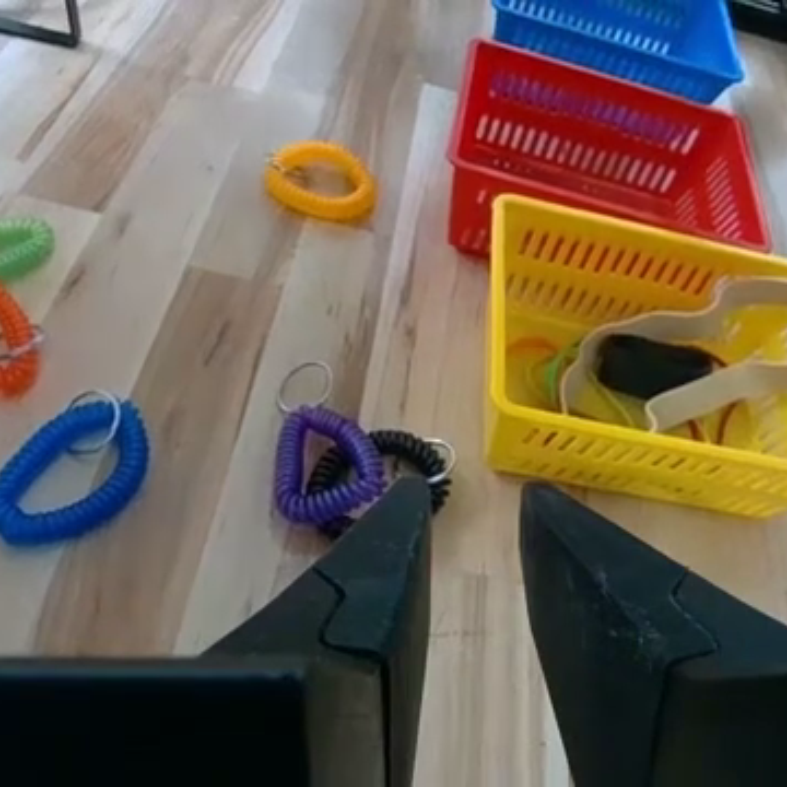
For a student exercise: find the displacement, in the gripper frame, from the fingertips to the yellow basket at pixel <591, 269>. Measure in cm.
7.1cm right / 0.2cm up / 22.2cm forward
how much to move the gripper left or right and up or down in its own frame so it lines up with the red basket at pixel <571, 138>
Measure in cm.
7.9cm right / 5.8cm up
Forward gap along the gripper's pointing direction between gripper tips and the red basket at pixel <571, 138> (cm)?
About 32.6cm
